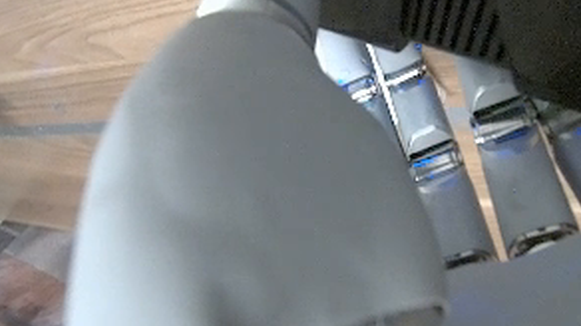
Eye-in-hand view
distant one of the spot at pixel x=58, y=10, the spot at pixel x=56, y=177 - The spot at pixel x=56, y=177
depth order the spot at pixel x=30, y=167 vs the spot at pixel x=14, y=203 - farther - The spot at pixel x=14, y=203
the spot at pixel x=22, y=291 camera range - 89 cm
